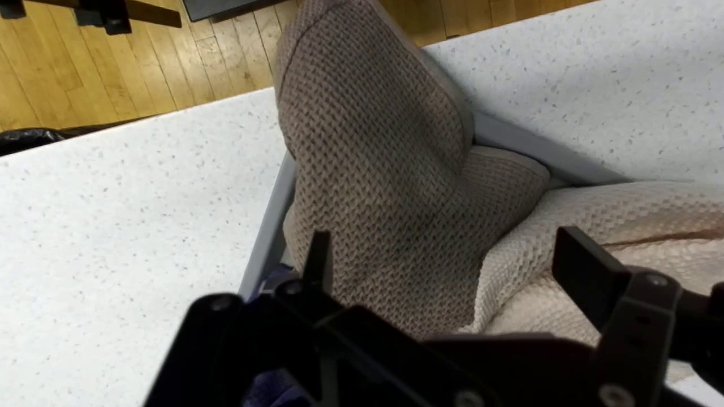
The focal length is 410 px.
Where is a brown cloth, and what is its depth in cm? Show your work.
Position in the image: (418, 196)
Edges: (275, 74), (478, 274)
Size in the image = √((478 − 275)² + (274 − 74)²) = 285 px
Actual size ≈ 16.5 cm
Distance = focal length × actual size ÷ size in the image = 410 × 16.5 ÷ 285 = 23.7 cm
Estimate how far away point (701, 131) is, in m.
0.264
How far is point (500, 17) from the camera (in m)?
1.030
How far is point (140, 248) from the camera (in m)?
0.316
